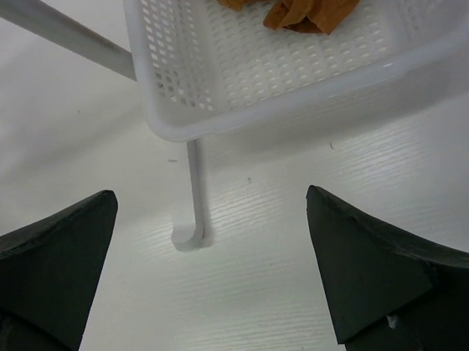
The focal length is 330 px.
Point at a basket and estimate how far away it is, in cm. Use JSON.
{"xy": [217, 73], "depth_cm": 39.1}
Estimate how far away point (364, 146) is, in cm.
32.2
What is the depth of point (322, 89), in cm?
24.4
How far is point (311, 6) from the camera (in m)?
0.302
